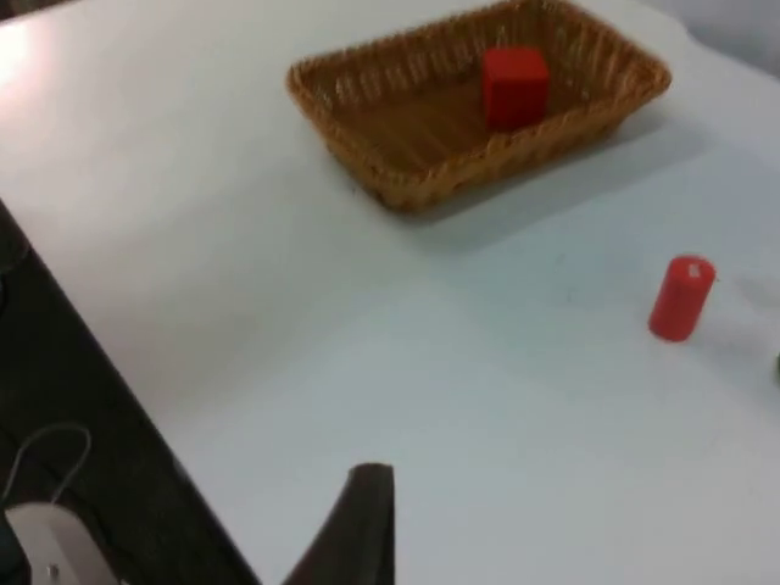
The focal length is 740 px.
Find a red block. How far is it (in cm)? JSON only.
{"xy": [516, 73], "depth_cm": 61.6}
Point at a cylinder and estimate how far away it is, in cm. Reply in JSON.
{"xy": [689, 279], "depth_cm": 46.6}
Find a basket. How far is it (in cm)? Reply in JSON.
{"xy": [391, 102], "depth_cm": 68.2}
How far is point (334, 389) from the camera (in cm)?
48.4
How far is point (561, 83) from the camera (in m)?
0.71
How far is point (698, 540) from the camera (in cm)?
41.3
